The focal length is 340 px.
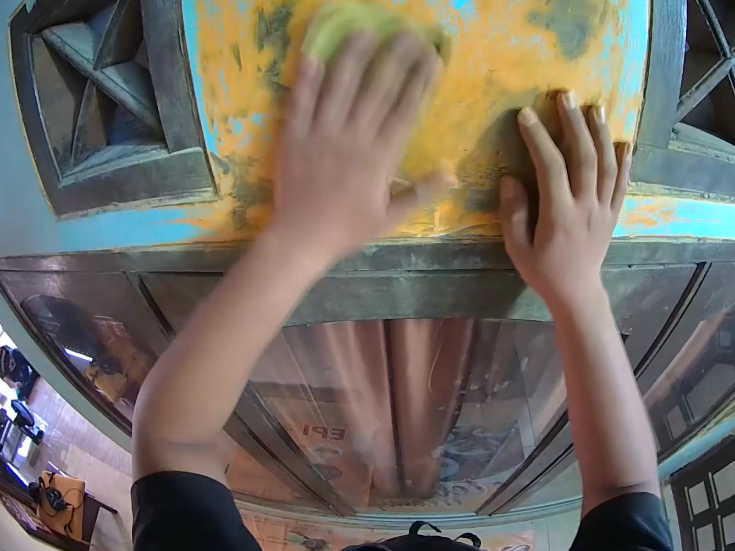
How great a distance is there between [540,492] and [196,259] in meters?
1.386

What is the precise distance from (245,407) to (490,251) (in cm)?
50.7

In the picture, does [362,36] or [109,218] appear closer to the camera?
[362,36]

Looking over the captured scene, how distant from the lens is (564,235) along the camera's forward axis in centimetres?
21.8

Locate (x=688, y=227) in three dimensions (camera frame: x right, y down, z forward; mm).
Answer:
(341, -46, 235)

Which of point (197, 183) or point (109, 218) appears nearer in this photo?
point (197, 183)

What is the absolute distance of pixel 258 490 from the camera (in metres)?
1.771

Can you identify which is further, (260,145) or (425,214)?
(425,214)

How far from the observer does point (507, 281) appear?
0.319 meters

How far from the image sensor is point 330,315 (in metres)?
0.377

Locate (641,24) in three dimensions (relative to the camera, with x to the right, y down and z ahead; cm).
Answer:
(19.9, -18.5, 13.2)

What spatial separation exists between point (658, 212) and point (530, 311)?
0.596ft

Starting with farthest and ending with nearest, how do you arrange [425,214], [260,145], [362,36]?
[425,214] → [260,145] → [362,36]

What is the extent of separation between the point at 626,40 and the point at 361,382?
824mm

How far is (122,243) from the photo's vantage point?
1.069ft

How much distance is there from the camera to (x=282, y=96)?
0.210m

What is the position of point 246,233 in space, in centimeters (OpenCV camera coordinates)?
(-11.2, -3.7, 29.7)

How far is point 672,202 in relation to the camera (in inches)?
8.82

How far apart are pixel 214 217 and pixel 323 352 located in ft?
1.573

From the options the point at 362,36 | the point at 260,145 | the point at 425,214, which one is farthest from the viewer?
the point at 425,214

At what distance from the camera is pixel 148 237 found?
12.44 inches

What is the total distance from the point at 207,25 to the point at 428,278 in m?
0.300

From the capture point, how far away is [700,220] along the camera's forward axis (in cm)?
22.6
